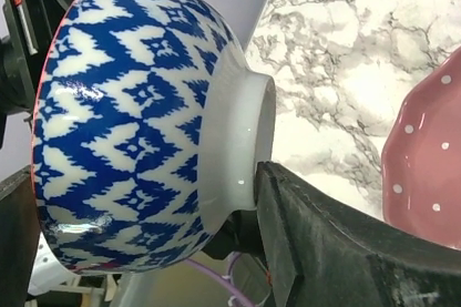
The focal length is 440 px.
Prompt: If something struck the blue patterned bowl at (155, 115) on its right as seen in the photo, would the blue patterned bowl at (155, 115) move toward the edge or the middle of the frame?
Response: the edge

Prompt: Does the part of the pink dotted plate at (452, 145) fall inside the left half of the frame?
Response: no

